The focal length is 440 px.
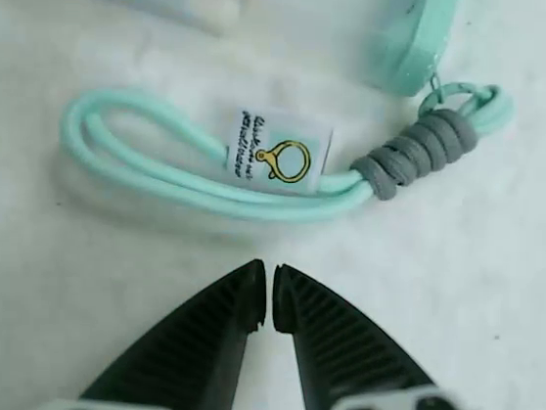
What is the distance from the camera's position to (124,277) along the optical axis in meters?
0.14

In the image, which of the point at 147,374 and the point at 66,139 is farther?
the point at 66,139

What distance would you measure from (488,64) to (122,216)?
0.458 feet

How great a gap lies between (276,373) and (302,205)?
5.4cm

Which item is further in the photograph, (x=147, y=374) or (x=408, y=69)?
(x=408, y=69)

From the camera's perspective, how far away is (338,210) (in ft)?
0.47

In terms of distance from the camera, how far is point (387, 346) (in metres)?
0.10

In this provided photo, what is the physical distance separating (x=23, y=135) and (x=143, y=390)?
10.6 centimetres

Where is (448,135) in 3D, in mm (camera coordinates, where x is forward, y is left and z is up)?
(136, -55, 22)

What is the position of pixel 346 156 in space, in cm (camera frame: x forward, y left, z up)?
(15.0, -2.5, 1.7)

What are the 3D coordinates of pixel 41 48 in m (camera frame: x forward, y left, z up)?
(0.157, 0.079, 0.054)

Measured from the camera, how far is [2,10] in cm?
15.9

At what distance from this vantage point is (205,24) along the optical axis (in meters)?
0.16

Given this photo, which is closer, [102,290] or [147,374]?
[147,374]

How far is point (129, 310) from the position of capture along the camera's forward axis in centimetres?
14.4

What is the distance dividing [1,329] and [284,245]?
93 mm

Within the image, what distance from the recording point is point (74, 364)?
14.1cm

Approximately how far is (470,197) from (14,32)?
0.552 ft

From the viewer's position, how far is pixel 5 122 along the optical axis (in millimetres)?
152

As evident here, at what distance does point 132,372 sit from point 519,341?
126 mm

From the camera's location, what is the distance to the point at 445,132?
136 millimetres
